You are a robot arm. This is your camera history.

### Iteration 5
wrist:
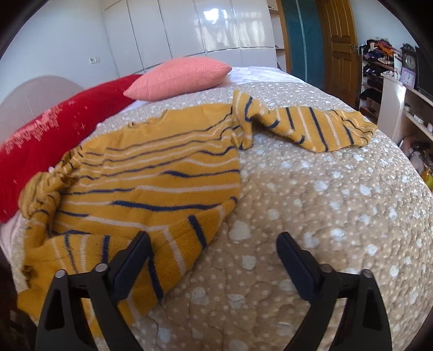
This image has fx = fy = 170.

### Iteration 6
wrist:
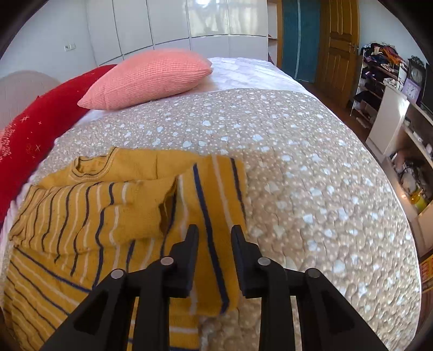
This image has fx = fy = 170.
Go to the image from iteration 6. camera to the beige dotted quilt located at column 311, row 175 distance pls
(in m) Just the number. 0.19
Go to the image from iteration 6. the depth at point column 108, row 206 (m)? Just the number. 0.15

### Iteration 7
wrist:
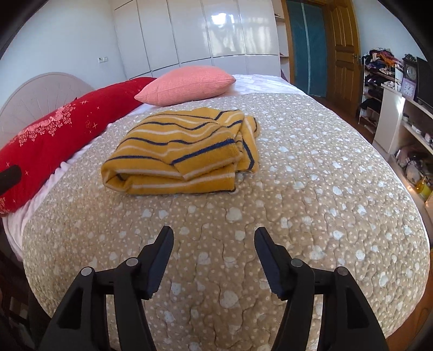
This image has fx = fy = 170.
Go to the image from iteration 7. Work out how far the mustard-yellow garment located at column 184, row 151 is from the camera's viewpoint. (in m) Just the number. 0.20
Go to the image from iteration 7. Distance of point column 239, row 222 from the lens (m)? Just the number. 0.18
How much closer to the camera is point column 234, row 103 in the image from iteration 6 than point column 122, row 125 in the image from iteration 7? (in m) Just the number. 0.20
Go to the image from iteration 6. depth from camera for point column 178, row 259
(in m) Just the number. 0.08
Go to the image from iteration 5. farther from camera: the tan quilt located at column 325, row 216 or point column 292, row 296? tan quilt located at column 325, row 216
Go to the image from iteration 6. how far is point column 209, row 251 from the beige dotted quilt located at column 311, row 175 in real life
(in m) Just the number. 0.16
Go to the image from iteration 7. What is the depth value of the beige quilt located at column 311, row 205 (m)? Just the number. 0.17
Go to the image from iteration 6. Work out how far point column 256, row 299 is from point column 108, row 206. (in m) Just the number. 0.17
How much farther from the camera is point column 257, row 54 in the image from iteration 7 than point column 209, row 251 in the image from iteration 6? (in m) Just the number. 1.37
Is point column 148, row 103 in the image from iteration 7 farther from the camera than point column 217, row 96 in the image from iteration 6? Yes.
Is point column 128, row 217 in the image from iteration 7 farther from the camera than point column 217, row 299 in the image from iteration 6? Yes.
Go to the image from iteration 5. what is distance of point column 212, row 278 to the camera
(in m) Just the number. 0.09
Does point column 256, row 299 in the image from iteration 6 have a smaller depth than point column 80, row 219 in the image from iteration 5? Yes.
